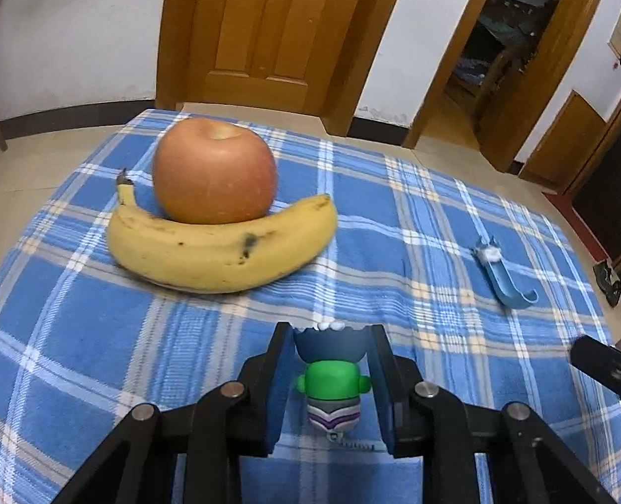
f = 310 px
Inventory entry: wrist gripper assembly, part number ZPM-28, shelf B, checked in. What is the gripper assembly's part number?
ZPM-28
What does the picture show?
A black gripper is over a small green and dark figure on a blue plaid cloth, with an apple, a banana and a small blue object also on the table.
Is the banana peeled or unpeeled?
The banana is unpeeled.
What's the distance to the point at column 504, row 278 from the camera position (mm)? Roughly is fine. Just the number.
207
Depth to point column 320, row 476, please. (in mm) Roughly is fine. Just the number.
107
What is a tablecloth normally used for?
It is used to cover and protect a table.
